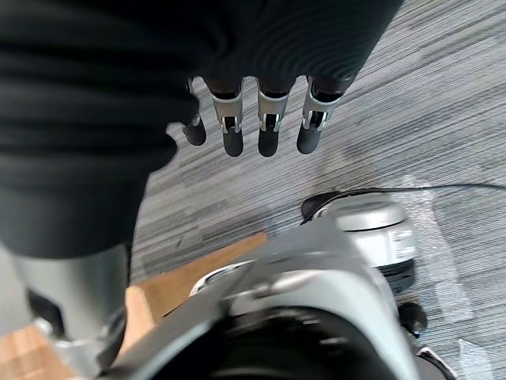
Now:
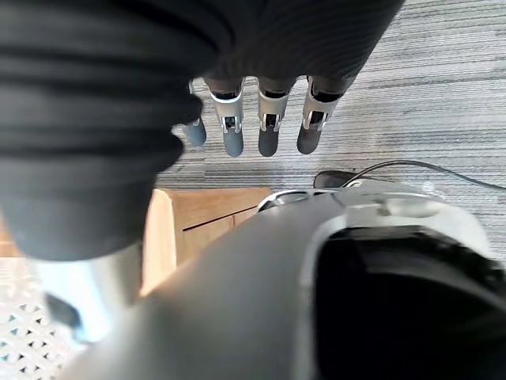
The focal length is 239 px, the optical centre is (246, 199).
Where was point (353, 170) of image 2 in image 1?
[333, 189]
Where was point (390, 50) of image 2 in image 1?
hidden
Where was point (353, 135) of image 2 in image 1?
[319, 159]
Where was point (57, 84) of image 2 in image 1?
on the gripper
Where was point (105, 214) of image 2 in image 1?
on the gripper
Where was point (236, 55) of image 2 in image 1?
on the gripper
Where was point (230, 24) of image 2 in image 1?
on the gripper
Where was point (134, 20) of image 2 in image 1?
on the gripper
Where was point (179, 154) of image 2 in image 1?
on the gripper
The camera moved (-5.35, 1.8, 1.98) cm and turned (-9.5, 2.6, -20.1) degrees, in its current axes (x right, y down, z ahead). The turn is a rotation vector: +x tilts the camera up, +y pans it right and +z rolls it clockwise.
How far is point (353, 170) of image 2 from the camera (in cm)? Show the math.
In image 1: (333, 189)
Lens distortion: small
With the camera's turn undone = (333, 189) rotated by (9.5, -2.6, 20.1) degrees = (327, 179)
Disparity in x = 327 - 353 = -26 px
Pixels from centre = 327 - 246 = 81 px
Depth = (focal length * move right - pixels from centre * move ahead) / disparity = (239 * (-5.35) - 81 * 1.98) / (-26) = (-1278.65 - 160.38) / (-26) = -1439.03 / (-26) = 55.3 cm
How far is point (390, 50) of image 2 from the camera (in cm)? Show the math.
In image 1: hidden, so can't triangulate
Depth ≈ 51.0 cm
